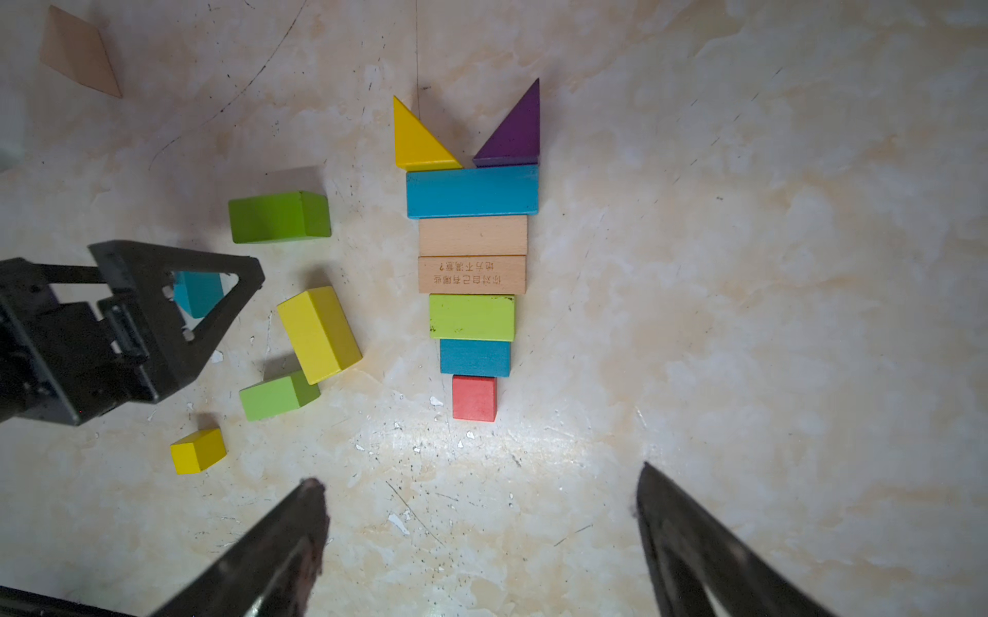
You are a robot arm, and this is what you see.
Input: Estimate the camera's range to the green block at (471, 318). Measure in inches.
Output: 9.4 in
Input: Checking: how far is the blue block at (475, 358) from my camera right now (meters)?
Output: 0.243 m
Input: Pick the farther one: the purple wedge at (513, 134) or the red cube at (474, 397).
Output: the red cube
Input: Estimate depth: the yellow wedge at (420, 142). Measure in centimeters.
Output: 21.9 cm
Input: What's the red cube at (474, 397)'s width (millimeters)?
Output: 32 mm
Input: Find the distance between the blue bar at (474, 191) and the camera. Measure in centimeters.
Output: 22.9 cm
